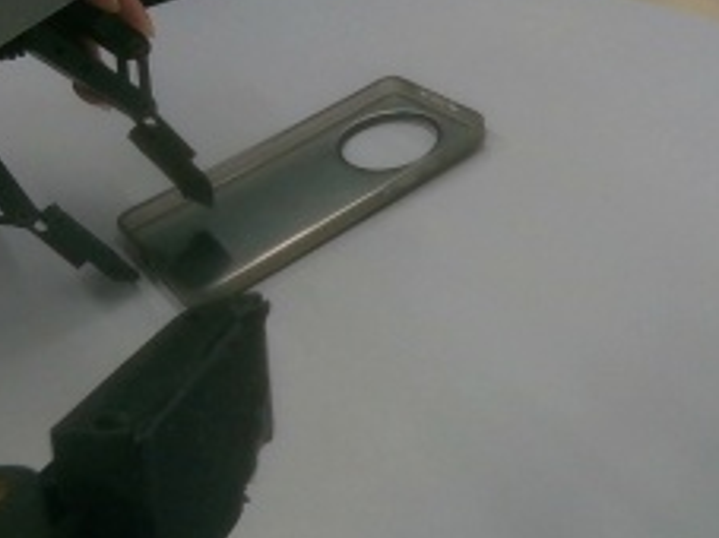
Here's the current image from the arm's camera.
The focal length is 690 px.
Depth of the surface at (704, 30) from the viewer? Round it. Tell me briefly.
The camera is 16 inches from the surface at (704, 30).
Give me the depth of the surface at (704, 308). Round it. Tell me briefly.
About 9 inches.
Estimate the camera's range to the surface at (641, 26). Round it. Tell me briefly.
Roughly 16 inches.
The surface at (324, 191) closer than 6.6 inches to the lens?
No.
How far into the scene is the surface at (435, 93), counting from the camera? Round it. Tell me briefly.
15 inches from the camera.
